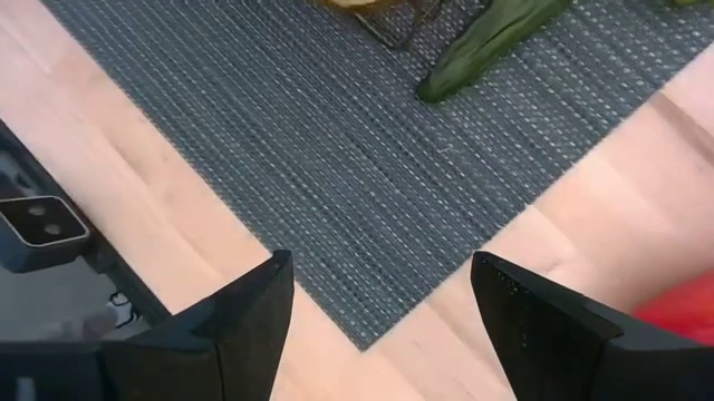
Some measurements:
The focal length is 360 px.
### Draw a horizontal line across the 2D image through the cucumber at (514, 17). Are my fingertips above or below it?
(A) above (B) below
B

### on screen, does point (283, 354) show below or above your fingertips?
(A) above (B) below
B

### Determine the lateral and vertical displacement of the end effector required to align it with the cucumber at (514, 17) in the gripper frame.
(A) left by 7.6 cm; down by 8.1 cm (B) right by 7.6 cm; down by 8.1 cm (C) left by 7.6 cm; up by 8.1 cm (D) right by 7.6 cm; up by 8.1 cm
D

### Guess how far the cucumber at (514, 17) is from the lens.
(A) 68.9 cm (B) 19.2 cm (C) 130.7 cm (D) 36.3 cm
B

